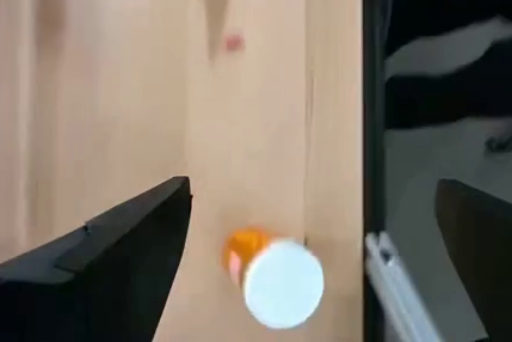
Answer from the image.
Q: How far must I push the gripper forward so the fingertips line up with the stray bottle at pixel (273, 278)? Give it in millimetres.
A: 87
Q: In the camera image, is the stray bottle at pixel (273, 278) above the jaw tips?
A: no
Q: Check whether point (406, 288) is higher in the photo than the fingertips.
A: no
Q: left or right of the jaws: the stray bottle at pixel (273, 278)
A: left
